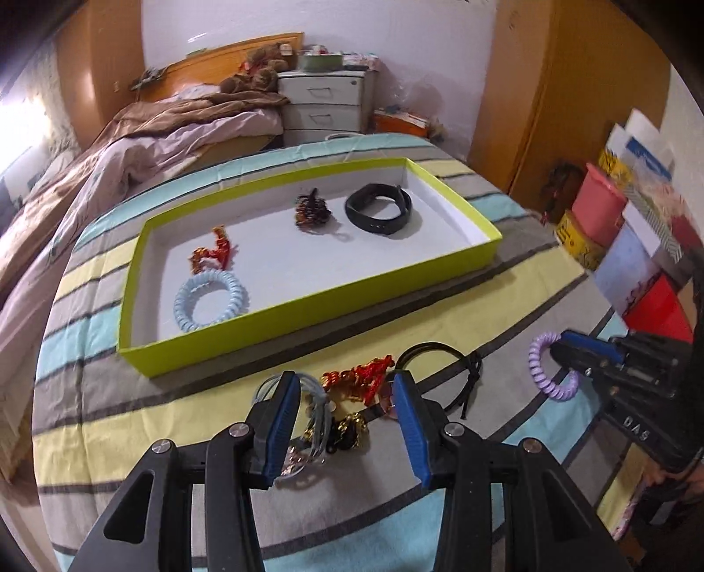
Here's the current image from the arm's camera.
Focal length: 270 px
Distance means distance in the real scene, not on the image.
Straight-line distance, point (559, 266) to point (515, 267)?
2.8 inches
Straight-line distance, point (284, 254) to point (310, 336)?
3.0 inches
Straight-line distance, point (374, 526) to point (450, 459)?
2.9 inches
